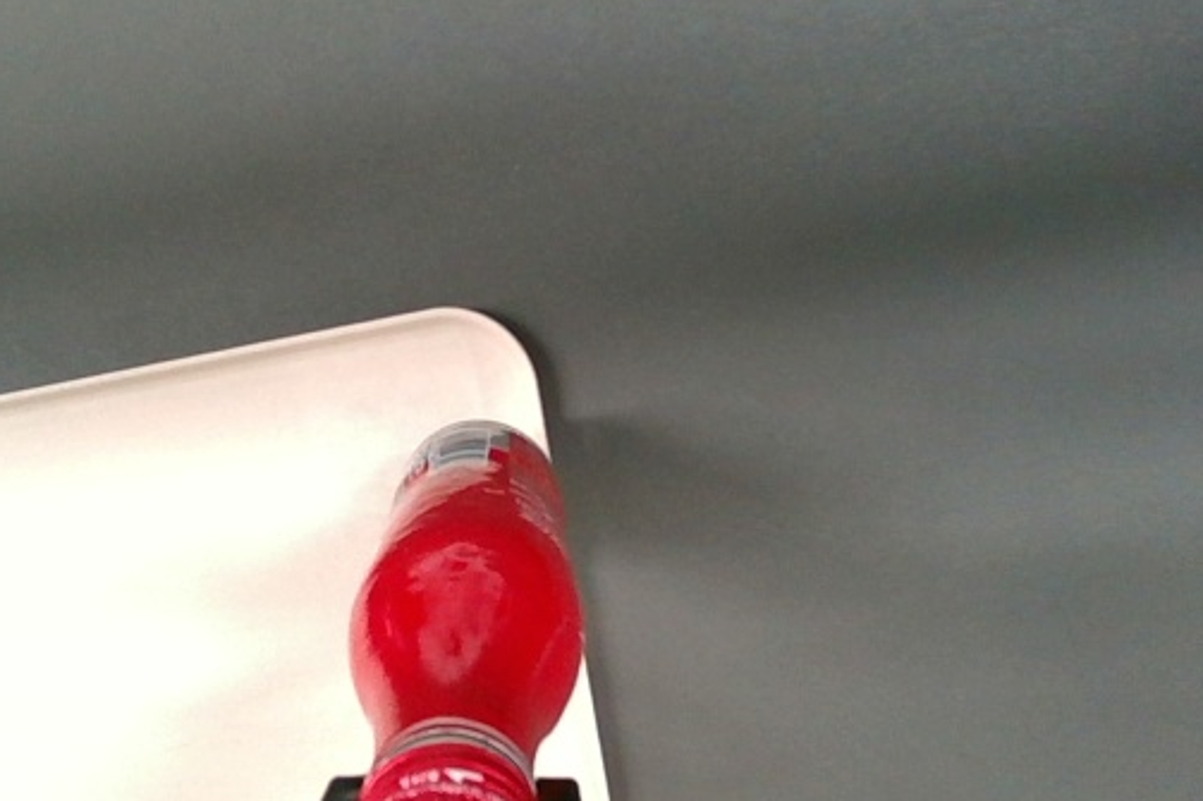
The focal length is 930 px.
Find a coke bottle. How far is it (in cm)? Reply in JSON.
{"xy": [467, 622], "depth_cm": 16.5}
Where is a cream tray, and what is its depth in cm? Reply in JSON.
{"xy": [37, 634], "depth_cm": 39.2}
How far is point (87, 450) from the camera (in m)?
0.376
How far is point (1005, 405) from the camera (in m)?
0.336
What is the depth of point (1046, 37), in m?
0.314
